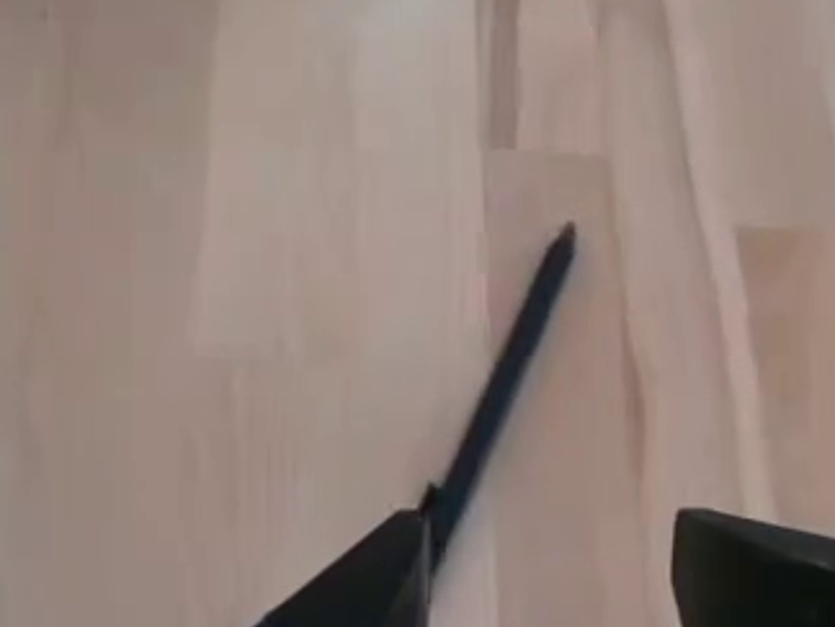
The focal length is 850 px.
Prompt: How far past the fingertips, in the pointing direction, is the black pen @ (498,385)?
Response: ~0.163 metres

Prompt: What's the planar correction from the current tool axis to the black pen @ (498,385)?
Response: left: 0.002 metres; down: 0.035 metres

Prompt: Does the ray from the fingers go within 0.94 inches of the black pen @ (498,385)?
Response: nope

